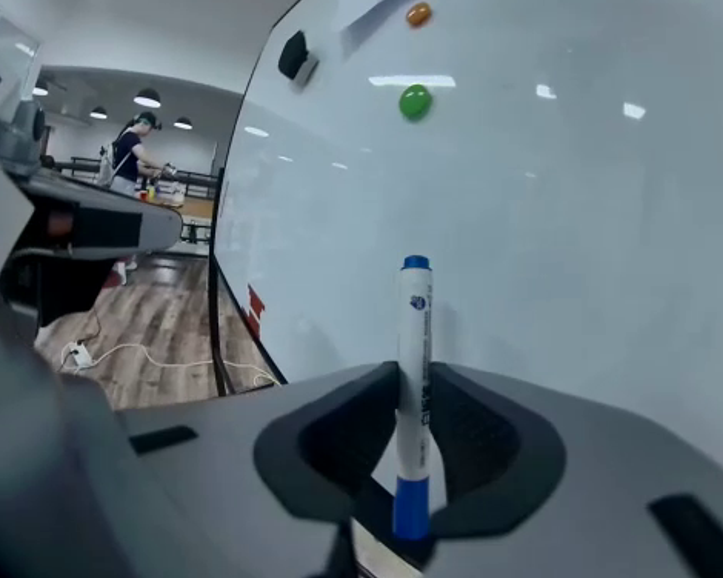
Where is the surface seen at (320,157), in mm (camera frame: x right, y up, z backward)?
(-59, 167, -274)

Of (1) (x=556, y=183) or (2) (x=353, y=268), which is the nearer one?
(1) (x=556, y=183)

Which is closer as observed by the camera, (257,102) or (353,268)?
(353,268)

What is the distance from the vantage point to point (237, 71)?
1.974 m

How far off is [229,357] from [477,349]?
6.684ft

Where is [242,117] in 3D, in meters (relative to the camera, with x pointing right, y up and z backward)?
(-0.445, 0.564, -0.657)

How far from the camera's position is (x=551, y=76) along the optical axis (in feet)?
0.257

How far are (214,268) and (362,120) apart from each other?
0.978m

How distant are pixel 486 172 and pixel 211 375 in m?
1.946

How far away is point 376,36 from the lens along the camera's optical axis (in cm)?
18.8

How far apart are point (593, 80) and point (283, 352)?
48.2cm

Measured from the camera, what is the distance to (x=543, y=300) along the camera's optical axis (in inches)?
4.41

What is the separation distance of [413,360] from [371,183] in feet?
0.551

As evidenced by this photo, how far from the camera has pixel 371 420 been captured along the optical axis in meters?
0.097

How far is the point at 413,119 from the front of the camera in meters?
0.165

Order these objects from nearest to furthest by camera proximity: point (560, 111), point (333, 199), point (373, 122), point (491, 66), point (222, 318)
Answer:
point (560, 111), point (491, 66), point (373, 122), point (333, 199), point (222, 318)

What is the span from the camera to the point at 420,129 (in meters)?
0.161

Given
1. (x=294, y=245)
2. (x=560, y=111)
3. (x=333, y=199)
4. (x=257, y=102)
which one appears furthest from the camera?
(x=257, y=102)

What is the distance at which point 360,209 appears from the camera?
222mm

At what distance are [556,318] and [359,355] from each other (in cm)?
18.4

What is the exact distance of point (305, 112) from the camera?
30.9cm

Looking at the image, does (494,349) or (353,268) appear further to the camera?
(353,268)

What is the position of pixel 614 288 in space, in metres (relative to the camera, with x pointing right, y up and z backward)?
(0.133, -0.006, -0.081)
